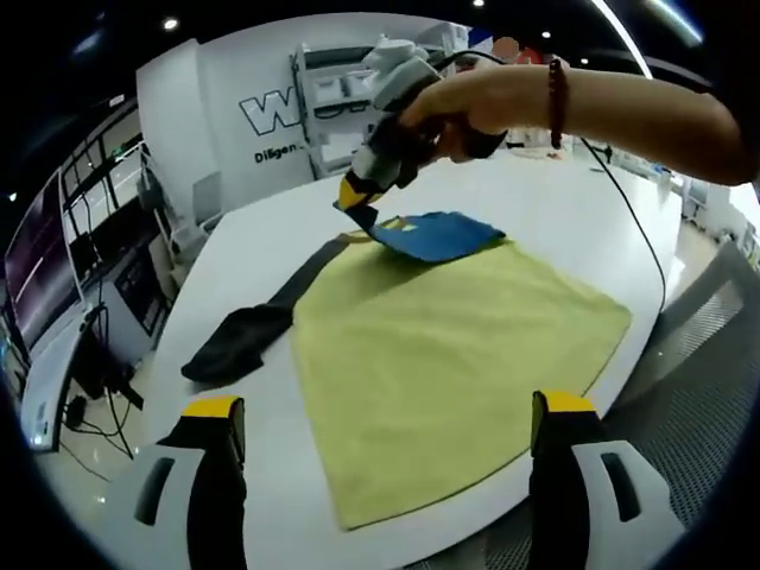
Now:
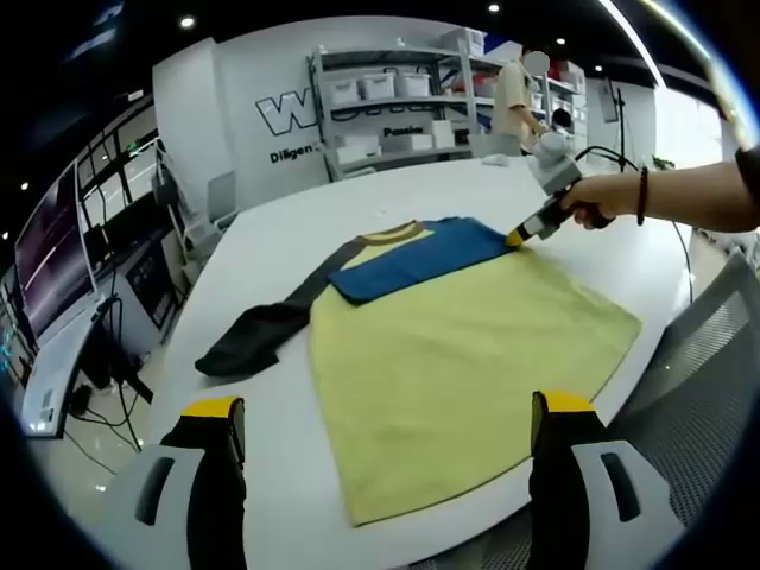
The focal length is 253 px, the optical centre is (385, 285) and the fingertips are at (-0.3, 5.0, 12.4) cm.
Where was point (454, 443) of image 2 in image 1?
[444, 442]
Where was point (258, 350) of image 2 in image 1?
[243, 354]
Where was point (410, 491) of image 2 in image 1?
[402, 492]
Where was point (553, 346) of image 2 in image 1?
[543, 339]
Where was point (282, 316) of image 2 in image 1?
[265, 318]
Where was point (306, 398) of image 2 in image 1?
[293, 401]
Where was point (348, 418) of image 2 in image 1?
[336, 420]
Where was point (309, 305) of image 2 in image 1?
[292, 306]
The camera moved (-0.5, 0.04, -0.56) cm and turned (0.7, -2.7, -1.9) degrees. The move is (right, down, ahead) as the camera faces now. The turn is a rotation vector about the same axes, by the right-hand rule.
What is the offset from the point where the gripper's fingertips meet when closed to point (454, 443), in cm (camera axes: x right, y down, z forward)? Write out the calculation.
Match in image 1: (444, 442)
Lens distortion: too large to triangulate
Estimated depth ≈ 16.1 cm
Right of the camera ≈ 5.3 cm
Down from the camera ≈ 12.1 cm
From the fingertips = (right, down, depth) − fingertips = (5.3, 12.1, 16.1) − (-0.3, 5.0, 12.4) = (5.6, 7.1, 3.7) cm
Between the fingers? no
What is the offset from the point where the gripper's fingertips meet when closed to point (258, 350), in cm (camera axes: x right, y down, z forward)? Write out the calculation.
Match in image 1: (243, 354)
Lens distortion: too large to triangulate
Estimated depth ≈ 25.5 cm
Right of the camera ≈ -14.6 cm
Down from the camera ≈ 7.5 cm
From the fingertips = (right, down, depth) − fingertips = (-14.6, 7.5, 25.5) − (-0.3, 5.0, 12.4) = (-14.3, 2.5, 13.1) cm
Between the fingers? no
